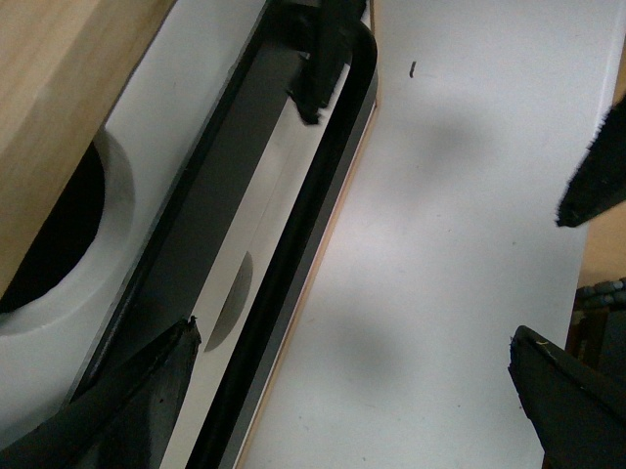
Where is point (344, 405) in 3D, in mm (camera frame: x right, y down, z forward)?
(20, 101, 237)

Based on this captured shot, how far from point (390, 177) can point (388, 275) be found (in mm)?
70

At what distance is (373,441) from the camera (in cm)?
22.9

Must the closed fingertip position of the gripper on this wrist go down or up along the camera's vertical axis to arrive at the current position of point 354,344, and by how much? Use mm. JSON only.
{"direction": "down", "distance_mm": 45}

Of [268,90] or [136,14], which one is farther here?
[268,90]

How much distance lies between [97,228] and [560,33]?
34.0 cm

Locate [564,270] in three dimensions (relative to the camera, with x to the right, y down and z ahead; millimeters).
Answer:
(153, 18, 235)

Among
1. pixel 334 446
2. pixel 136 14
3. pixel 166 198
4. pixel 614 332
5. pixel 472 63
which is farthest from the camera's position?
pixel 614 332

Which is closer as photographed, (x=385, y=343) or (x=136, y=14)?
(x=136, y=14)

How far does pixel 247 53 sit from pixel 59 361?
0.281 feet

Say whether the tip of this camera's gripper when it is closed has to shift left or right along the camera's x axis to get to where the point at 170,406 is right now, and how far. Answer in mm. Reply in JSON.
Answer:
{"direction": "left", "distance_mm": 41}

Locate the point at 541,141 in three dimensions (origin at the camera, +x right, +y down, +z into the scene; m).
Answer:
(0.155, -0.067, 0.263)

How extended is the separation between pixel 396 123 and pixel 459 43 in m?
0.084

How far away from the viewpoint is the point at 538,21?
292 millimetres

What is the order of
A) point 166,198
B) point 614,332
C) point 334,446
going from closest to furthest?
point 166,198, point 334,446, point 614,332

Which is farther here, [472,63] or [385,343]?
[472,63]

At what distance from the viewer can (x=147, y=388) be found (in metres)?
0.076

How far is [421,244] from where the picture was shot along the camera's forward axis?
0.256 meters

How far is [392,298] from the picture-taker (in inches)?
9.84

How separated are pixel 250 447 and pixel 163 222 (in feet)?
0.653

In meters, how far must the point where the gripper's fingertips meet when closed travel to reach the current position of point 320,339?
0.157

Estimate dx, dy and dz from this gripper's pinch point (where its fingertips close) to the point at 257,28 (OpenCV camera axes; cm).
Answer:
(-2.4, -7.9, 0.3)

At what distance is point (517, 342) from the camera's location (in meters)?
0.097

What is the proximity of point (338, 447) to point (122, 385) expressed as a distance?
0.633 feet

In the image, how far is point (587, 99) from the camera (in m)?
0.266

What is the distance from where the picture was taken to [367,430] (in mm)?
231

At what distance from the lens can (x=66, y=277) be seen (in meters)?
0.079
